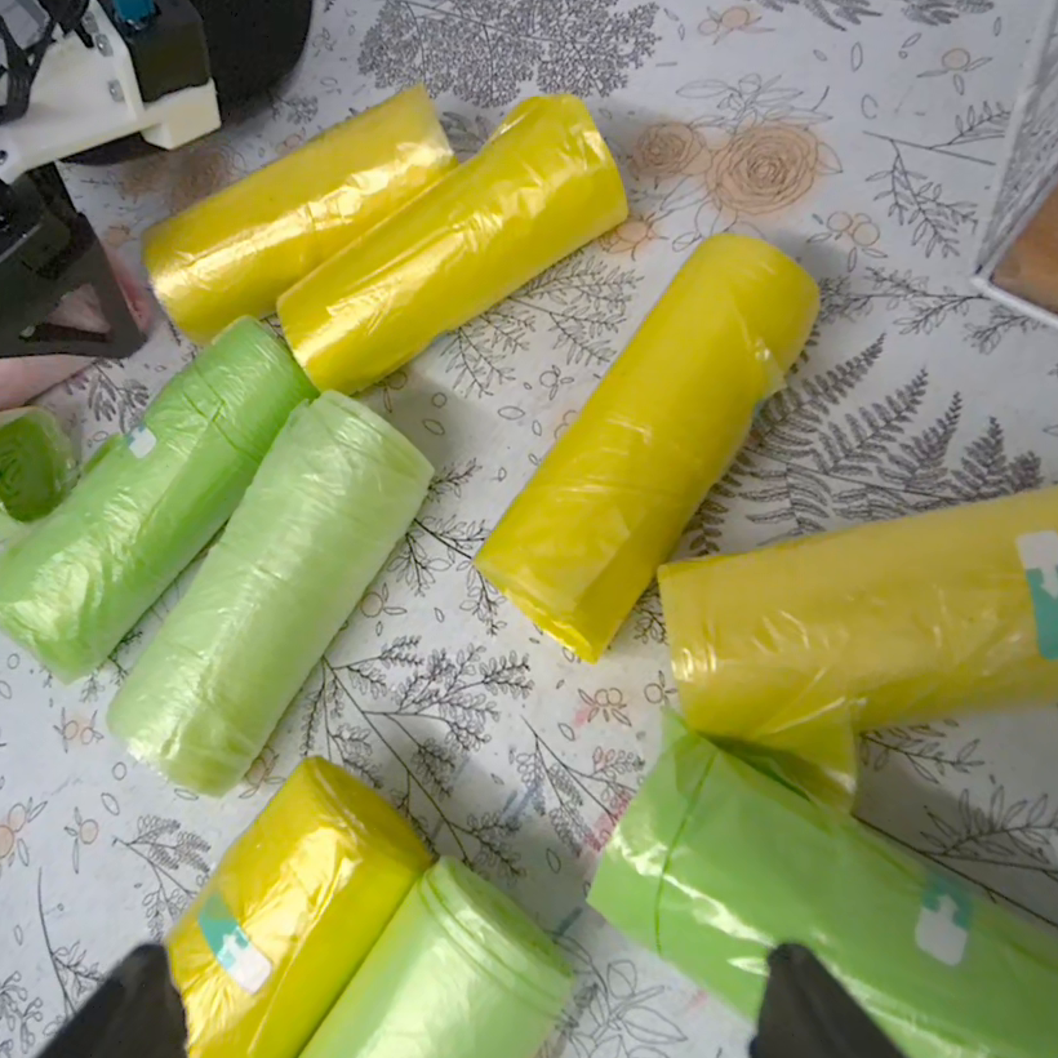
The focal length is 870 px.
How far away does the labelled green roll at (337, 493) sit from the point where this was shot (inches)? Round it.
12
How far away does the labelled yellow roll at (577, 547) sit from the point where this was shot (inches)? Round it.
10
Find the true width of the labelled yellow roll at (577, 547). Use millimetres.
45
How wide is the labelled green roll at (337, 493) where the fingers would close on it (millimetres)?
49
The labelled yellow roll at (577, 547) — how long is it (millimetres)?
131
